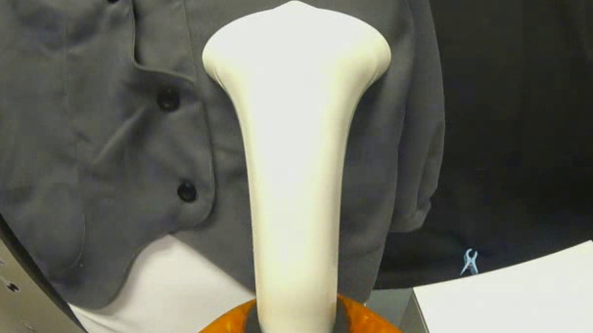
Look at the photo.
Q: Check if the cream plastic garment steamer at (x=296, y=180) is closer to camera than the spot at (x=534, y=10). Return a boolean.
A: true
Q: Where along the depth axis is the spot at (x=462, y=110), counting from the camera? Report lengths in millimeters.
A: 882
Q: Does the camera see the spot at (x=406, y=30) from a shorter distance than the spot at (x=171, y=284)? Return a boolean.
A: true
Q: Tell me if the spot at (x=111, y=185) is nearer to the camera than 500 mm. Return a boolean.
A: true
